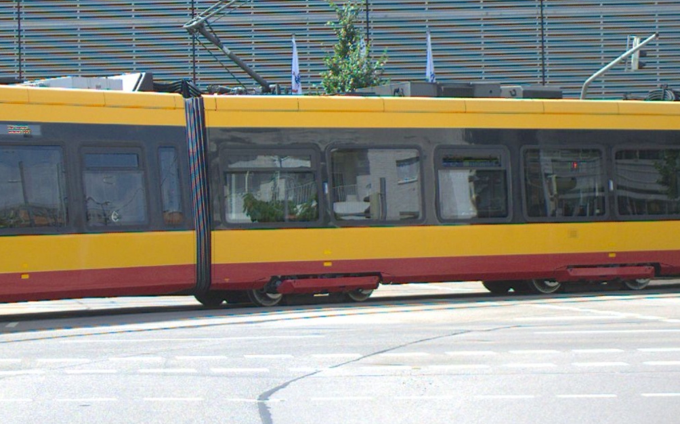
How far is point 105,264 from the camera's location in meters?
33.3

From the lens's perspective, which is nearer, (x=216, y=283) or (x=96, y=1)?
(x=216, y=283)

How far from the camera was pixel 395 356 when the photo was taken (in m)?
24.0

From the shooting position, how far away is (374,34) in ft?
208

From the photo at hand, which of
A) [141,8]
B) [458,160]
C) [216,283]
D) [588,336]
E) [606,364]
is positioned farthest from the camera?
[141,8]

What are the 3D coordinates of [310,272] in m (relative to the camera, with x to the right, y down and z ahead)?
(-0.46, 0.94, 36.65)

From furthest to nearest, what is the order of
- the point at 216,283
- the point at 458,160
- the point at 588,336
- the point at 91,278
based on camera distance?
1. the point at 458,160
2. the point at 216,283
3. the point at 91,278
4. the point at 588,336

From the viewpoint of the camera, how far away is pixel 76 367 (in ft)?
74.5

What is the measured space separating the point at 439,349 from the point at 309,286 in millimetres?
12120

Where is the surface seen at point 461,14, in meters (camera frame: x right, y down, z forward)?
(3.71, -6.04, 71.65)

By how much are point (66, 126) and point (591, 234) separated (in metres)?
10.9

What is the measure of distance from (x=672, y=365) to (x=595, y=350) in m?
2.27

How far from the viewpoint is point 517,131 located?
128ft

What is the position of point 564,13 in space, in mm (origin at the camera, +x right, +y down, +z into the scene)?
(6871, -6070, 71780)

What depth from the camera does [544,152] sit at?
129 ft

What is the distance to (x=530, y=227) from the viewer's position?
3906 cm

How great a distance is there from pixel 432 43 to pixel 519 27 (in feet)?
8.88

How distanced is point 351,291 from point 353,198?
4.92 feet

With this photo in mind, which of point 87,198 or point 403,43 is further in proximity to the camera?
point 403,43

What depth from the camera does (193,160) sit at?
1396 inches

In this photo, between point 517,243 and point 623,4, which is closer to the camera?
point 517,243

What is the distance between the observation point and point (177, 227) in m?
34.8

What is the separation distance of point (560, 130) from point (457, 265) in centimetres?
317
